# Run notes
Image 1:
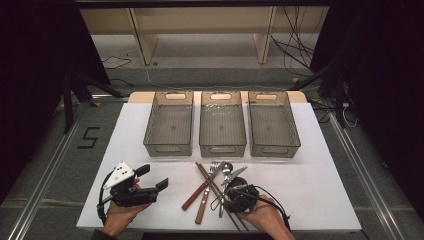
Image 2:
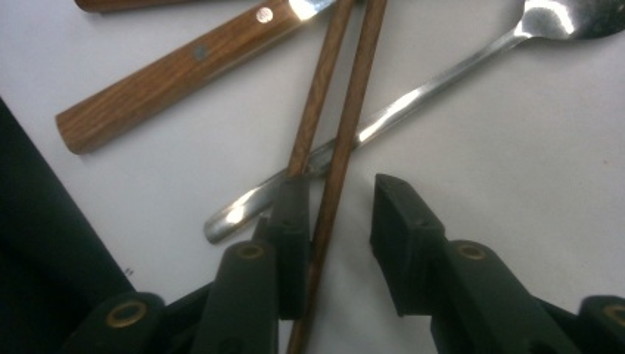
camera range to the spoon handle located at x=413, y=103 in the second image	4.6 inches
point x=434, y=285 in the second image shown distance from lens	2.7 inches
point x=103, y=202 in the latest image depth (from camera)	4.9 inches
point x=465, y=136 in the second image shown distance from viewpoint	4.5 inches
